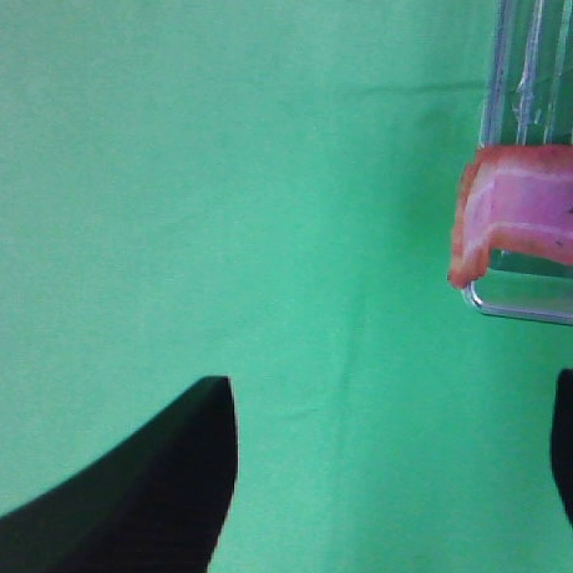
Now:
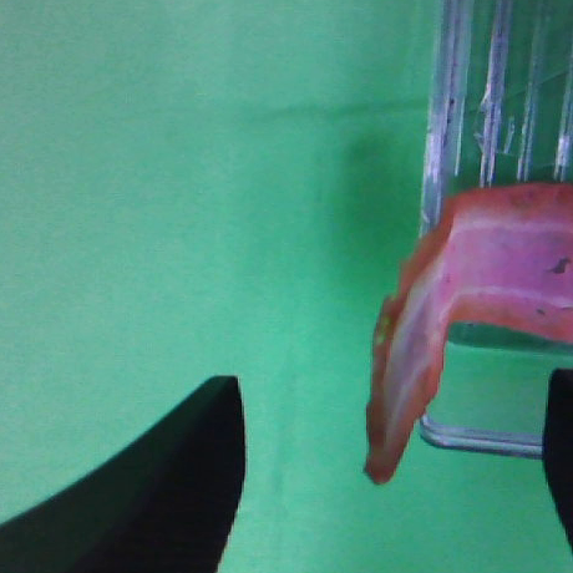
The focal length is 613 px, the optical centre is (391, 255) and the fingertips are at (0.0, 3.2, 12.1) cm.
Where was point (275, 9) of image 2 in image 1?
[372, 15]
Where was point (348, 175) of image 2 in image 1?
[417, 137]
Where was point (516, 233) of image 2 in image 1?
[542, 182]
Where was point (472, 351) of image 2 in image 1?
[506, 274]
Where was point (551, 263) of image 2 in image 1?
[568, 206]
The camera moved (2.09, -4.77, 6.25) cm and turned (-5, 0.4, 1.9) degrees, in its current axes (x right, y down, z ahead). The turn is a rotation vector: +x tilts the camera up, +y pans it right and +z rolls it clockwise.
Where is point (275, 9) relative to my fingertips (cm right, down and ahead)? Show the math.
Same point in image 1: (372, 15)
Lens distortion: small
Corrected for the turn = (372, 15) rotated by (5, -0.4, -1.9) degrees = (358, -48)
Disparity in x = 358 - 275 = 83 px
Pixels from centre = 358 - 391 = -33 px
Depth = (focal length · move right - pixels from centre · move ahead) / disparity = (613 · 2.09 - (-33) · 6.25) / 83 = (1281.17 - (-206.25)) / 83 = 1487.42 / 83 = 17.9 cm
Right of the camera = (x - centre x) · depth / focal length = (275 - 391) · 17.9 / 613 = -3.4 cm
Down from the camera = (y - centre y) · depth / focal length = (9 - 255) · 17.9 / 613 = -7.2 cm
From the fingertips = (right, down, depth) - fingertips = (-3.4, -7.2, 17.9) - (0.0, 3.2, 12.1) = (-3.4, -10.4, 5.8) cm
Between the fingers? no
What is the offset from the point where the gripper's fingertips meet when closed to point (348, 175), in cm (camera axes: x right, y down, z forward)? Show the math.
Same point in image 1: (417, 137)
Lens distortion: small
Corrected for the turn = (417, 137) rotated by (5, -0.4, -1.9) degrees = (408, 80)
Disparity in y = 80 - 175 = -95 px
Pixels from centre = 80 - 255 = -175 px
Depth = (focal length · move down - pixels from centre · move ahead) / disparity = (613 · (-4.77) - (-175) · 6.25) / (-95) = (-2924.01 - (-1093.75)) / (-95) = -1830.26 / (-95) = 19.3 cm
Right of the camera = (x - centre x) · depth / focal length = (348 - 391) · 19.3 / 613 = -1.4 cm
Down from the camera = (y - centre y) · depth / focal length = (175 - 255) · 19.3 / 613 = -2.5 cm
From the fingertips = (right, down, depth) - fingertips = (-1.4, -2.5, 19.3) - (0.0, 3.2, 12.1) = (-1.4, -5.7, 7.2) cm
Between the fingers? no
